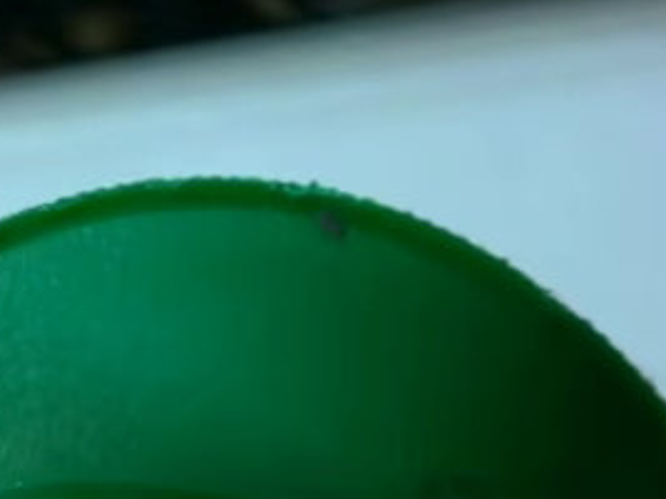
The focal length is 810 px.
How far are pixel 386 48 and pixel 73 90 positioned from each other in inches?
7.30

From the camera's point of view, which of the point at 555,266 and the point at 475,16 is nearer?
the point at 475,16

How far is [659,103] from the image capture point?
1.725ft

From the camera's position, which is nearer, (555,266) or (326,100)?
(326,100)

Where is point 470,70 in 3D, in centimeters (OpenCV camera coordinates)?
(7.9, -10.5, 49.5)

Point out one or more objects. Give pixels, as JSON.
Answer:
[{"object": "round green lid", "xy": [222, 482]}]

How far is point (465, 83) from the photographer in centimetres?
49.7

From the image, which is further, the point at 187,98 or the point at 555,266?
the point at 555,266

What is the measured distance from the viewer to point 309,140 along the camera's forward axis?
491 mm

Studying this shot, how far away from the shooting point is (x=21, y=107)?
454 mm

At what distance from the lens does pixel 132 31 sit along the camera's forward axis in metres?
0.479

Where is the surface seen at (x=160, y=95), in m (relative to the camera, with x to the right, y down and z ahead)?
(-0.102, -0.090, 0.466)

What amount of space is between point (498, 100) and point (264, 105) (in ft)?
0.460

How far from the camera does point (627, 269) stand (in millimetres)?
562

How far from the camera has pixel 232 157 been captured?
484 millimetres

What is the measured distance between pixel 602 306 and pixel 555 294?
37 millimetres

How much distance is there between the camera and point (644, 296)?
0.572m

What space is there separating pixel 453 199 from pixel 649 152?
12.5cm
